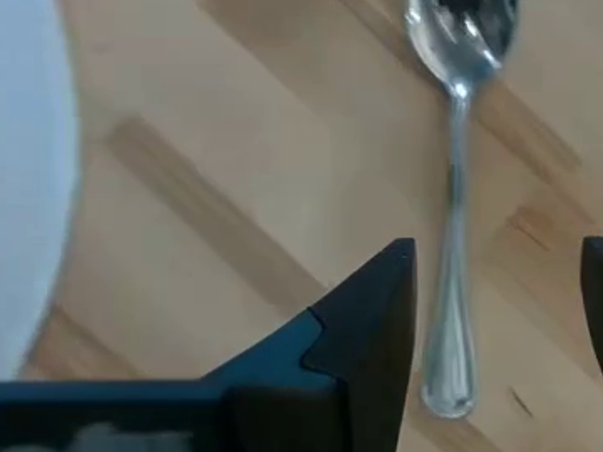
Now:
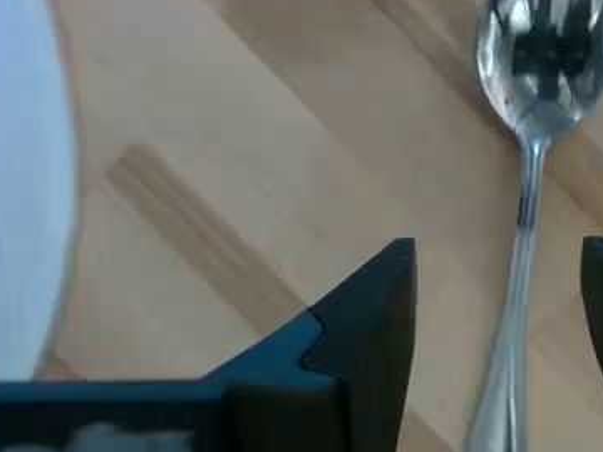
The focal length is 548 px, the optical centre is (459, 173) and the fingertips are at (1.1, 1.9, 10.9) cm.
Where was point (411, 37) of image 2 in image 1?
[354, 11]
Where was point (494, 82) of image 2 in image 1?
[422, 40]
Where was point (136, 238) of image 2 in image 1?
[131, 197]
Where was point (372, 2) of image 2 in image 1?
out of view
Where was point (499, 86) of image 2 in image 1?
[425, 42]
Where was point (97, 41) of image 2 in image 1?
[99, 33]
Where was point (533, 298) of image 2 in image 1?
[470, 227]
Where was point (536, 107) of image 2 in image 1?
[453, 53]
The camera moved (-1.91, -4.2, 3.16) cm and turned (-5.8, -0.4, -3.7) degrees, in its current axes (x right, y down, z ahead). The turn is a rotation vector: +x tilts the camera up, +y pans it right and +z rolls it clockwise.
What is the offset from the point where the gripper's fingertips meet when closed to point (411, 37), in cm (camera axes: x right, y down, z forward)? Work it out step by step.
In image 1: (354, 11)
Lens distortion: small
Corrected for the turn = (354, 11) rotated by (5.8, 0.4, 3.7) degrees = (367, -58)
Shift in y = -58 - 37 = -95 px
Pixels from centre = -58 - 173 = -231 px
Depth = (focal length * move down - pixels from centre * move ahead) / shift = (548 * (-4.2) - (-231) * 3.16) / (-95) = (-2301.6 - (-729.96)) / (-95) = -1571.64 / (-95) = 16.5 cm
Right of the camera = (x - centre x) * depth / focal length = (411 - 459) * 16.5 / 548 = -1.4 cm
Down from the camera = (y - centre y) * depth / focal length = (37 - 173) * 16.5 / 548 = -4.1 cm
From the fingertips = (right, down, depth) - fingertips = (-1.4, -4.1, 16.5) - (1.1, 1.9, 10.9) = (-2.5, -6.0, 5.6) cm
Between the fingers? no
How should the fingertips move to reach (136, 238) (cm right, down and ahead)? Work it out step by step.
In image 1: (131, 197)
Lens distortion: small
Corrected for the turn = (131, 197) rotated by (5.8, 0.4, 3.7) degrees = (136, 120)
Shift in y = 120 - 238 = -118 px
Pixels from centre = 120 - 173 = -53 px
Depth = (focal length * move down - pixels from centre * move ahead) / shift = (548 * (-4.2) - (-53) * 3.16) / (-118) = (-2301.6 - (-167.48)) / (-118) = -2134.12 / (-118) = 18.1 cm
Right of the camera = (x - centre x) * depth / focal length = (136 - 459) * 18.1 / 548 = -10.7 cm
Down from the camera = (y - centre y) * depth / focal length = (238 - 173) * 18.1 / 548 = 2.1 cm
From the fingertips = (right, down, depth) - fingertips = (-10.7, 2.1, 18.1) - (1.1, 1.9, 10.9) = (-11.8, 0.2, 7.2) cm
Between the fingers? no
